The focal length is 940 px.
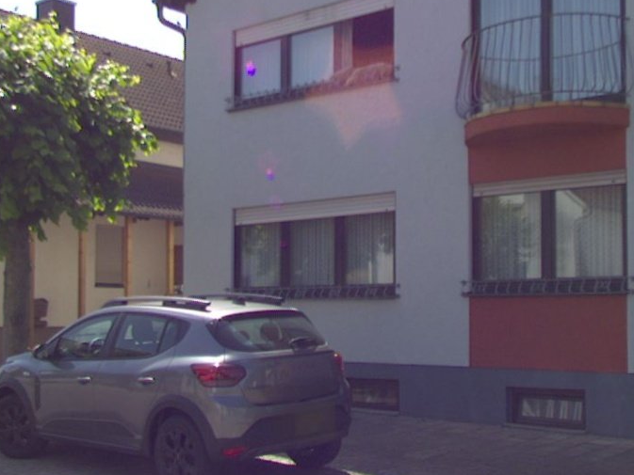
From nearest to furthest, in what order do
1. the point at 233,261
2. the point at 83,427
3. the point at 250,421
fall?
the point at 250,421 < the point at 83,427 < the point at 233,261

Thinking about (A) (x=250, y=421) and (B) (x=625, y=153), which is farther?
(B) (x=625, y=153)

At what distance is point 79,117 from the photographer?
12.4 m

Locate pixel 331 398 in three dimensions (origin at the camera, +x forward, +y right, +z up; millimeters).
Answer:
(7850, 113, -1320)

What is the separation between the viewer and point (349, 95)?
1266 cm

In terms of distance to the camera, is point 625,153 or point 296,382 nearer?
point 296,382

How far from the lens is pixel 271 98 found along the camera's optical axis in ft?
46.7

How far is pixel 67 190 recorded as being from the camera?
11.9 m

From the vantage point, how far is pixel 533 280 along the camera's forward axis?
37.5 feet

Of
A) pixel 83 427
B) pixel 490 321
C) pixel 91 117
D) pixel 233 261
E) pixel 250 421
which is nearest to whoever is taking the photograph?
pixel 250 421

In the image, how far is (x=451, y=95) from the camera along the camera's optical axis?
1179 cm

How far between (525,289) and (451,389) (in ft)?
4.99

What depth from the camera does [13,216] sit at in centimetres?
1084

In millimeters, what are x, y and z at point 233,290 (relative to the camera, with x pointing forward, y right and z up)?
(13970, -1249, -765)

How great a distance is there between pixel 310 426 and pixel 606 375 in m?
4.16

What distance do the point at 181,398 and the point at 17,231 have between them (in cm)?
548

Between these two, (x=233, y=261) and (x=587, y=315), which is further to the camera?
(x=233, y=261)

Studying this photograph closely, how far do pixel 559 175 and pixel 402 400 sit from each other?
10.9 feet

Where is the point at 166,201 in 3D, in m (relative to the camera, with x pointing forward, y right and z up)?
(20.79, -3.36, 0.76)

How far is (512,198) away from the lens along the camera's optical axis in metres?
11.3

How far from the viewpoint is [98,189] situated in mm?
13312

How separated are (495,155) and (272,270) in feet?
13.5

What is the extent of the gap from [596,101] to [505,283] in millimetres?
2353
